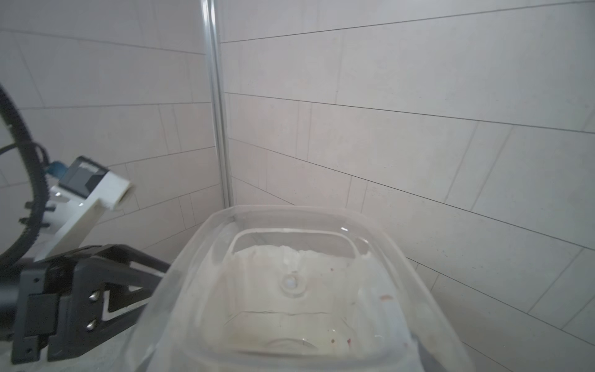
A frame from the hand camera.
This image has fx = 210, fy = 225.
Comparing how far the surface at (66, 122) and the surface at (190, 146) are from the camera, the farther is the surface at (190, 146).
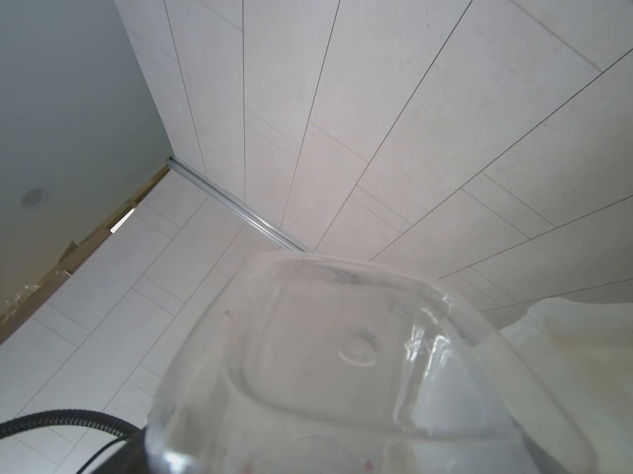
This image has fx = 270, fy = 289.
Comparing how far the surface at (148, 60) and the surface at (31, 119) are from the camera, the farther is the surface at (31, 119).
